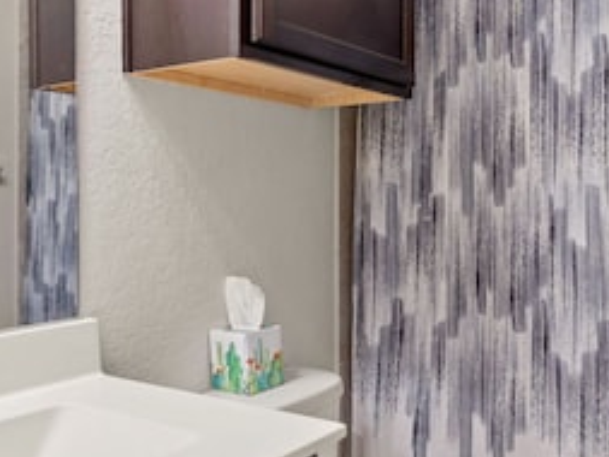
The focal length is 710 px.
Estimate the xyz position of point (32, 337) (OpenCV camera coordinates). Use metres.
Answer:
(-0.45, 0.18, 1.19)

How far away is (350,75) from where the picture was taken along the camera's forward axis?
1.46 metres

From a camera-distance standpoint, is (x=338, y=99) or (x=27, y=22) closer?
(x=27, y=22)

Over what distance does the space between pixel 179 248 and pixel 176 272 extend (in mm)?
50

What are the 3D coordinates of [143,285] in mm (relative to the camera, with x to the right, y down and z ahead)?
(-317, 110, 1401)

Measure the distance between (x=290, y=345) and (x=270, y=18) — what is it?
35.9 inches

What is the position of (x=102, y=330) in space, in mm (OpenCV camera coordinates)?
(-376, 190, 1330)

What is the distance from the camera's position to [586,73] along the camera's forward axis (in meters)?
1.63

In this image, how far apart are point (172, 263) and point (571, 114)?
985mm

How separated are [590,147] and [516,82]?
25 cm

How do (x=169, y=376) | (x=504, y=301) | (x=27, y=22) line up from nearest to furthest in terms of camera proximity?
(x=27, y=22) → (x=169, y=376) → (x=504, y=301)

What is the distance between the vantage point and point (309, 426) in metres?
0.98

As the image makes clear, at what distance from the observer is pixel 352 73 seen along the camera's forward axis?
4.78 feet

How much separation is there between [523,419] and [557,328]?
0.25 metres

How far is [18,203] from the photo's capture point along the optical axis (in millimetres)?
1218

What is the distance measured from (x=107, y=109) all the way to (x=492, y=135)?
95 cm

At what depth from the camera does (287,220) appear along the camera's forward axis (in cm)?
181

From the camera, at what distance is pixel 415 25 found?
5.78ft

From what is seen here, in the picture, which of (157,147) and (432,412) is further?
(432,412)

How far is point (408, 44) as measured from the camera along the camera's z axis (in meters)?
1.63

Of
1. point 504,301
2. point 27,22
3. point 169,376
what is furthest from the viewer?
point 504,301

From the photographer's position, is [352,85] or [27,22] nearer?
[27,22]

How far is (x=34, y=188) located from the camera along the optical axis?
4.06 ft
